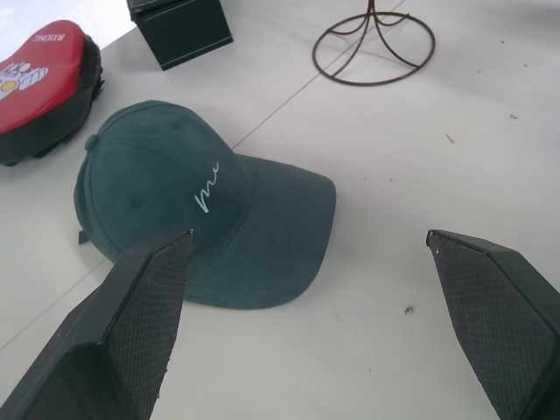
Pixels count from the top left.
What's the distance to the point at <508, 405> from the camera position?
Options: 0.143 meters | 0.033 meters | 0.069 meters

0.069 meters

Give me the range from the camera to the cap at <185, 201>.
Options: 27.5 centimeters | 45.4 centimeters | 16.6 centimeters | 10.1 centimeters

27.5 centimeters

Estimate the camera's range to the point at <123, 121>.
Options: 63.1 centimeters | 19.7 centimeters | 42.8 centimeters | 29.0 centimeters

29.0 centimeters

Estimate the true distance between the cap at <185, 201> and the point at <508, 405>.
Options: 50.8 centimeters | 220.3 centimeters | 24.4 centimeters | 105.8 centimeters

24.4 centimeters

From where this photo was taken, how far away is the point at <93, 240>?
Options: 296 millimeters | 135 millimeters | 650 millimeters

296 millimeters

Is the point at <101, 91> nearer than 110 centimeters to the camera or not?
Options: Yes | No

Yes

